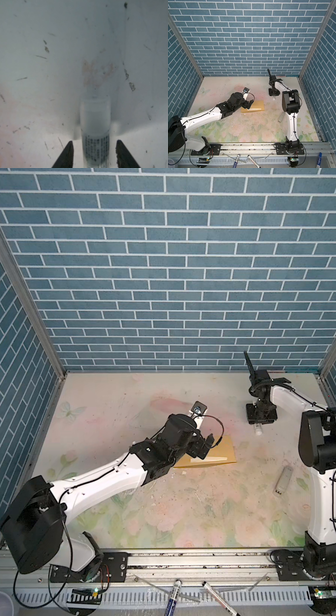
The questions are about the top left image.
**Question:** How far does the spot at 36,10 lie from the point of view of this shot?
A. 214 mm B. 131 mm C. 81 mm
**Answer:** C

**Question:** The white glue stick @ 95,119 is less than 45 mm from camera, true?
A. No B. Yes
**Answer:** A

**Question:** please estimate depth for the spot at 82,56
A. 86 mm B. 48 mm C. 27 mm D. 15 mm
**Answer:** A

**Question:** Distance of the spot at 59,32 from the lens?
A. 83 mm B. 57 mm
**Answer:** A

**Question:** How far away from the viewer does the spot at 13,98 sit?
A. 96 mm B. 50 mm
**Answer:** A

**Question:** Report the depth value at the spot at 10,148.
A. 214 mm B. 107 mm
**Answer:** B

